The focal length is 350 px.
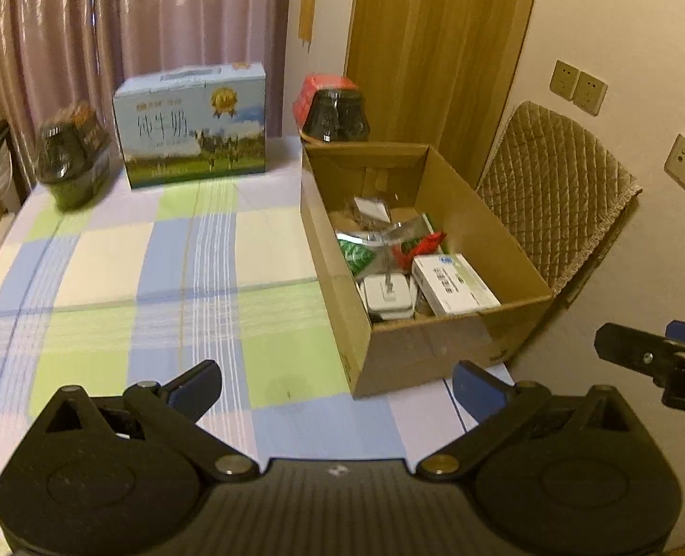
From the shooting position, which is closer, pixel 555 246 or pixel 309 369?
pixel 309 369

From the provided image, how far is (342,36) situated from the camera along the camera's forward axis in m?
0.612

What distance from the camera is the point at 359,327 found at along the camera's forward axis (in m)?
0.316

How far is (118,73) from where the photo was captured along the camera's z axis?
103.3 centimetres

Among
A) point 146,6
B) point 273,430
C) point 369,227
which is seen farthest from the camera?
point 146,6

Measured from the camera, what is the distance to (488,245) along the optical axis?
429 mm

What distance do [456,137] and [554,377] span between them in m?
0.731

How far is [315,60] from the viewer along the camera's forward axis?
0.799 metres

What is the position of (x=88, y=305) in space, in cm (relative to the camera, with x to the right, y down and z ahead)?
(-37.7, 4.0, 42.2)

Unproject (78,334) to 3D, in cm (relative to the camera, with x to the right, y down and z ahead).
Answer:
(-37.1, 8.0, 38.9)

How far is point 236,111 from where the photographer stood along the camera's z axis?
1.819ft

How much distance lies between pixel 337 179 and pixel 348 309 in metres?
0.268

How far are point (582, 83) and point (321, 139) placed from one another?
0.621 m

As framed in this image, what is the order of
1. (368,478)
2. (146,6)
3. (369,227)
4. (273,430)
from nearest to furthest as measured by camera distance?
1. (368,478)
2. (273,430)
3. (369,227)
4. (146,6)

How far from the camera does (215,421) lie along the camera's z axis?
347 millimetres

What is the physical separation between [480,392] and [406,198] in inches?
20.30

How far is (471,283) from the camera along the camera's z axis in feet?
1.369

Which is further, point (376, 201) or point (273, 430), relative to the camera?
point (376, 201)

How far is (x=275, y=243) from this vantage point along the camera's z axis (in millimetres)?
539

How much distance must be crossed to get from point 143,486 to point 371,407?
1.157 ft

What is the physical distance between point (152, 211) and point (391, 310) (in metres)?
0.460

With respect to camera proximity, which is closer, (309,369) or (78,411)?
(78,411)

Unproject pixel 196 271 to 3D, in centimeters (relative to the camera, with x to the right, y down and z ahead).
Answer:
(-21.4, -1.0, 48.6)
